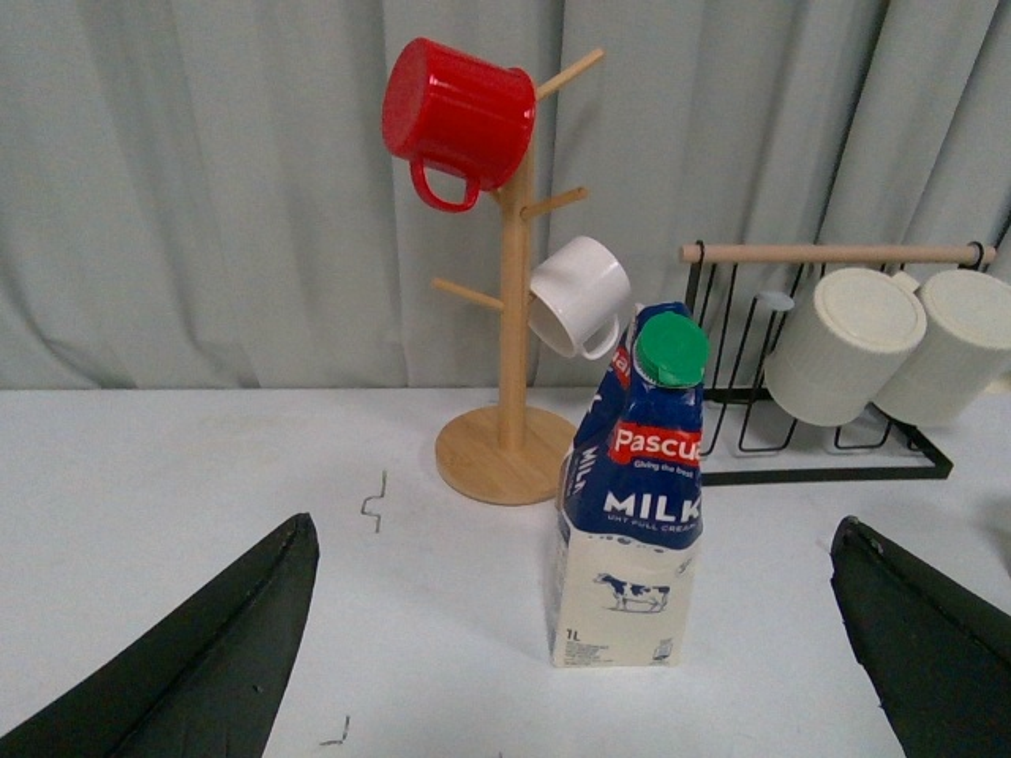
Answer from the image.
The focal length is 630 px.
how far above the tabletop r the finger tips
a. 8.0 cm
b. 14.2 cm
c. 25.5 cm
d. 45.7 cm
c

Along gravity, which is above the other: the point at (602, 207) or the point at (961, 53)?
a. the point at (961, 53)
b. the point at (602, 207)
a

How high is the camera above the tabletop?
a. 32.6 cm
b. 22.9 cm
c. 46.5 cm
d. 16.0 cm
a

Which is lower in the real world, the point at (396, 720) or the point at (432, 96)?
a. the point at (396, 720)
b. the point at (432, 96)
a

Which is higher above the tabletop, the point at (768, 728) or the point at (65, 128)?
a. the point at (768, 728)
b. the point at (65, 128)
b

